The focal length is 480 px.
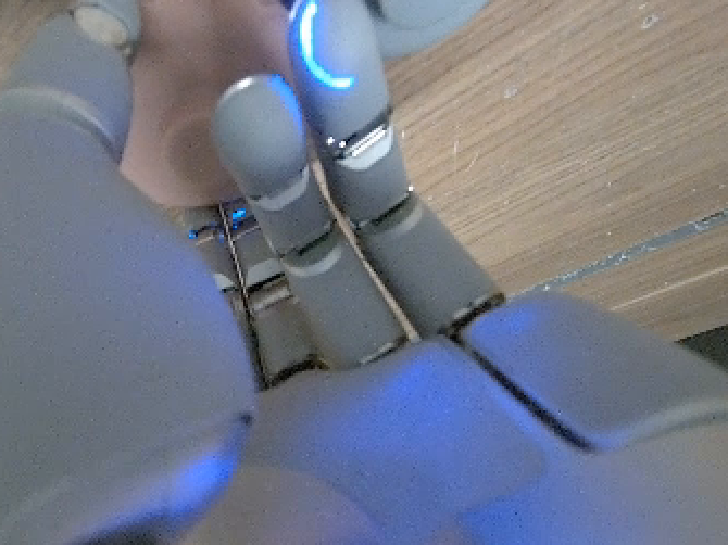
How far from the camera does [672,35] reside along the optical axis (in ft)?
0.640

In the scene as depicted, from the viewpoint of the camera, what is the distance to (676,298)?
41.2 centimetres

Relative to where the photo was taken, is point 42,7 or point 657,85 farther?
point 657,85

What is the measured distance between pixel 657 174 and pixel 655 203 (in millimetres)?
24

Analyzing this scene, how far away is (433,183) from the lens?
220 mm

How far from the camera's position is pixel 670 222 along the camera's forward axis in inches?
12.23

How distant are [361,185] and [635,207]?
8.51 inches

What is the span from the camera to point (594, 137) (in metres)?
0.229

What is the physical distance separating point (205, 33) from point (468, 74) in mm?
98

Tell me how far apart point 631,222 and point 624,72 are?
11.3 cm

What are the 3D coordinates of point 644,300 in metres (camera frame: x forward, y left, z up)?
(0.401, -0.185, -0.017)

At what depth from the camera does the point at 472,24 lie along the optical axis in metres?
0.162

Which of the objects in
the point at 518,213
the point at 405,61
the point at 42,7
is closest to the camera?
the point at 42,7

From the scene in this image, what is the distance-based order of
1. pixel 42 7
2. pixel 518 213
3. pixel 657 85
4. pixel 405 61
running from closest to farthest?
pixel 42 7, pixel 405 61, pixel 657 85, pixel 518 213

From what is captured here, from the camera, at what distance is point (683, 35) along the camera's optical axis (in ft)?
0.646

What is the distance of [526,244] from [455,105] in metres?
0.118

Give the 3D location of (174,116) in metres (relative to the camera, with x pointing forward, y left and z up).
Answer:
(0.117, 0.049, 0.038)

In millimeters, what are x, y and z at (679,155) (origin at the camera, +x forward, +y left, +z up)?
(259, -134, 49)

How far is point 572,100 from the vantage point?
8.12 inches

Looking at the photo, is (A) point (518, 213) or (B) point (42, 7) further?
(A) point (518, 213)

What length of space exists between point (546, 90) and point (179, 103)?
138 mm

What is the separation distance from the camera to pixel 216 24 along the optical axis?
0.111 m

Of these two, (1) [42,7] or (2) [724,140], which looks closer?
(1) [42,7]
